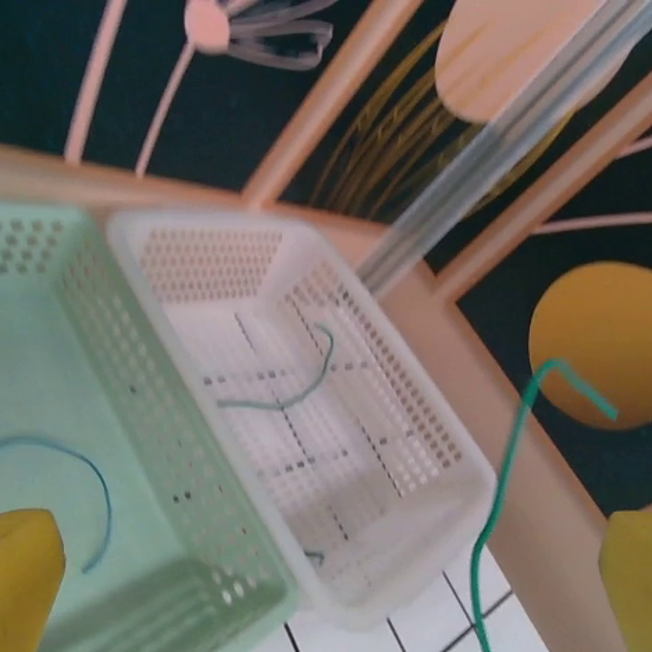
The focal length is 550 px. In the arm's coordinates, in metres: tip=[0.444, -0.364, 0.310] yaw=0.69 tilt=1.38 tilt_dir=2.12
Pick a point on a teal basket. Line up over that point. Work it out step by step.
Teal basket: at (15, 330)
Where the gripper would land: below the image
Gap right in the image ≈ -0.086 m
Gap up in the image ≈ 0.273 m
Image right, in the arm's axes = (cos(yaw), sin(yaw)) = (cos(0.69), sin(0.69)) = (0.771, 0.637)
Image up, in the arm's axes = (-sin(yaw), cos(yaw)) = (-0.637, 0.771)
Move = gap right * image right + gap up * image up = -0.086 * (0.771, 0.637) + 0.273 * (-0.637, 0.771) = (-0.240, 0.156) m
Target = tip + move = (0.444, -0.364) + (-0.240, 0.156) = (0.204, -0.208) m
Length of the move = sqrt((-0.240)^2 + 0.156^2) = 0.286 m
Lined up to begin with (within 0.02 m)? 0.286 >= 0.02, so no
